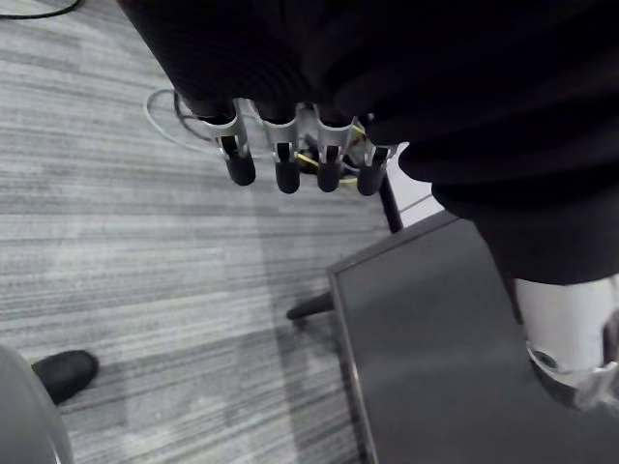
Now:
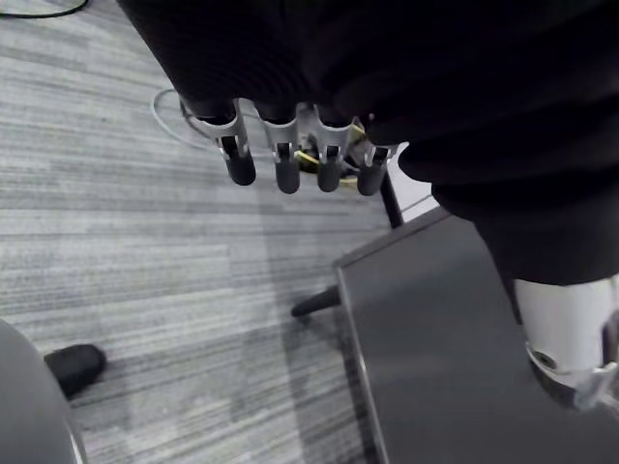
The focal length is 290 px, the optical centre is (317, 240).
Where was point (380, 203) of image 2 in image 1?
[378, 203]
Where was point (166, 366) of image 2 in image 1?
[160, 372]
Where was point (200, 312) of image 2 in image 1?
[194, 317]
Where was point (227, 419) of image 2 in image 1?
[221, 423]
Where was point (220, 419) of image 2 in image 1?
[213, 423]
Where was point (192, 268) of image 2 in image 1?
[186, 272]
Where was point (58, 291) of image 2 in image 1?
[50, 297]
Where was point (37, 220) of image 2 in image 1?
[28, 225]
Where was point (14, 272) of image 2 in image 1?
[5, 278]
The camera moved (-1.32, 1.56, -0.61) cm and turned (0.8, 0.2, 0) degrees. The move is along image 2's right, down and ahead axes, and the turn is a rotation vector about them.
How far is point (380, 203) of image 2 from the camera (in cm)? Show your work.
In image 1: (378, 203)
Lens distortion: small
Without the rotation = (378, 203) rotated by (-0.8, -0.2, 0) degrees = (377, 207)
Parallax in y = 207 − 203 = 4 px, too small to triangulate
Depth ≈ 100.8 cm
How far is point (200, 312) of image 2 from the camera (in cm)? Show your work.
In image 1: (194, 317)
Lens distortion: small
Without the rotation = (194, 317) rotated by (-0.8, -0.2, 0) degrees = (192, 321)
Parallax in y = 321 − 312 = 9 px, too small to triangulate
Depth ≈ 58.4 cm
